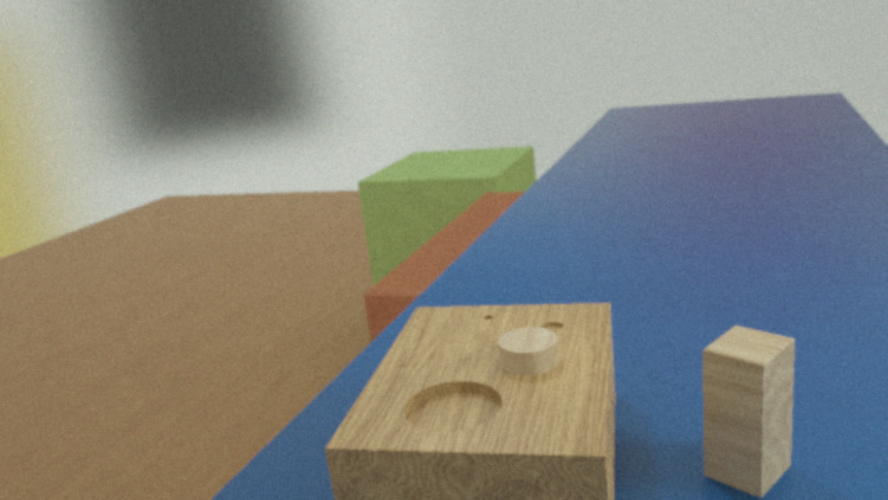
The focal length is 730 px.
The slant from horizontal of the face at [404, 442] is 0°.
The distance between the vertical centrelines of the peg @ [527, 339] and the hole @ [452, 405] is 63 mm.
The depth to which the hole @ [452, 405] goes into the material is 8 mm.
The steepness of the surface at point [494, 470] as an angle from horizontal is 90°.
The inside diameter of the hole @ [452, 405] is 53 mm.
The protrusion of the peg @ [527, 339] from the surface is 14 mm.
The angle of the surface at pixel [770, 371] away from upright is 0°.
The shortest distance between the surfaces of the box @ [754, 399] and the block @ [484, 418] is 51 mm.
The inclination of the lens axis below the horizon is 18°.
